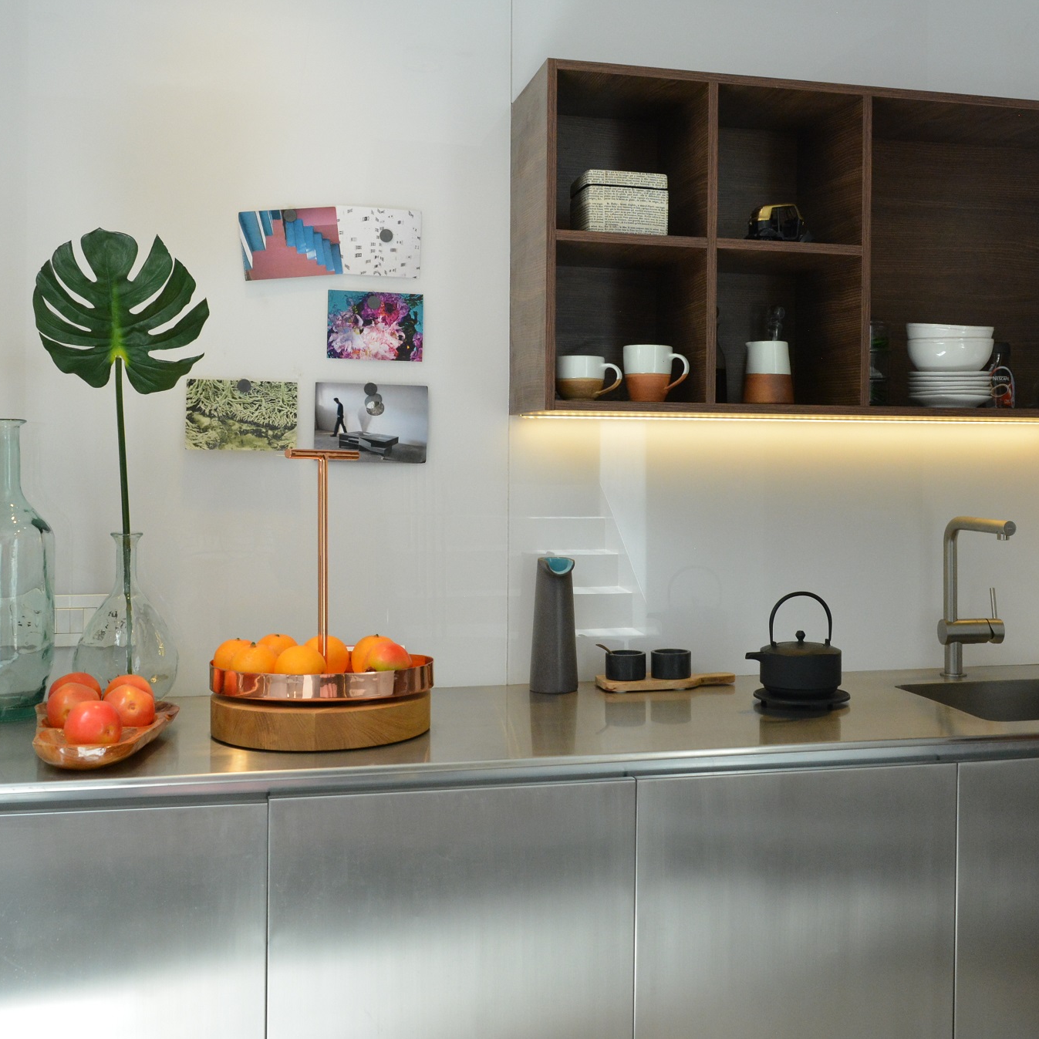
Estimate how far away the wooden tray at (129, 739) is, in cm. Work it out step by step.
Edge pixels: (32, 741), (179, 711)
Actual span ≈ 22.7 cm
Span in the image = sqrt((179 - 32)^2 + (741 - 711)^2) = 150 px
Focal length ≈ 1300 px
Depth = focal length * actual span / span in the image = 1300 * 22.7 / 150 = 196.7 cm
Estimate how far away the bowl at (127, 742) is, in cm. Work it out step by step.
Edge pixels: (32, 743), (176, 713)
Actual span ≈ 22.4 cm
Span in the image = sqrt((176 - 32)^2 + (743 - 713)^2) = 147 px
Depth = focal length * actual span / span in the image = 1300 * 22.4 / 147 = 198.1 cm
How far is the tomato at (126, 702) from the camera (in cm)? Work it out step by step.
Edge pixels: (105, 702), (155, 702)
Actual span ≈ 7.8 cm
Span in the image = 155 - 105 = 50 px
Depth = focal length * actual span / span in the image = 1300 * 7.8 / 50 = 202.8 cm
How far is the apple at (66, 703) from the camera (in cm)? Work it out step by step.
Edge pixels: (47, 725), (93, 689)
Actual span ≈ 8.8 cm
Span in the image = sqrt((93 - 47)^2 + (725 - 689)^2) = 58 px
Depth = focal length * actual span / span in the image = 1300 * 8.8 / 58 = 197.2 cm
